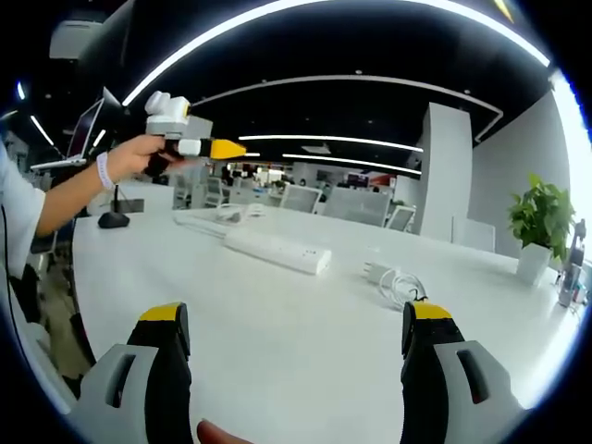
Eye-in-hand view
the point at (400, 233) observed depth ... 35 inches.
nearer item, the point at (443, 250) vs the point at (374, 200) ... The point at (443, 250).
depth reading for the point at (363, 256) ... 18 inches.
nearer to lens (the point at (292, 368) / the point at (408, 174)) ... The point at (292, 368).
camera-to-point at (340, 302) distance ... 9 inches.
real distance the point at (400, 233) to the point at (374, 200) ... 14 inches.
